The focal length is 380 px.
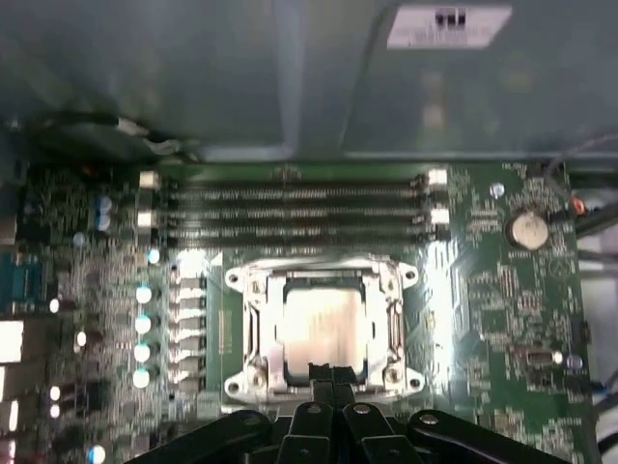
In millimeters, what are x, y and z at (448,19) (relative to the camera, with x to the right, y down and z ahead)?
(38, -59, 103)

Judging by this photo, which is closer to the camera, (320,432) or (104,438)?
(320,432)

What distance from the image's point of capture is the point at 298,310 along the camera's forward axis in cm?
19.8

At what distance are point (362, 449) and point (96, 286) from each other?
6.75 inches

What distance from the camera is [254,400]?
0.198 m

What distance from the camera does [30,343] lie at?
177 millimetres

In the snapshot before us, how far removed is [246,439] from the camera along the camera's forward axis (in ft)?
0.328

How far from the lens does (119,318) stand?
201mm

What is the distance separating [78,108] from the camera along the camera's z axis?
15.4 centimetres

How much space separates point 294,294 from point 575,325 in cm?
15.6

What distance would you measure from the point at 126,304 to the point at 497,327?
202 mm

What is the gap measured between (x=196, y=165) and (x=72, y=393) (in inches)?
5.21

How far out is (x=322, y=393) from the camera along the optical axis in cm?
13.3

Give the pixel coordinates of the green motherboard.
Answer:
(492, 291)

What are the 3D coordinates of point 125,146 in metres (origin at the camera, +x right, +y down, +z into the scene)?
(-0.092, -0.045, 0.189)

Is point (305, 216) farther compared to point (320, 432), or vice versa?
point (305, 216)

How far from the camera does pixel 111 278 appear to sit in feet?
0.670

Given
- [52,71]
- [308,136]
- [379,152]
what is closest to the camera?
[52,71]
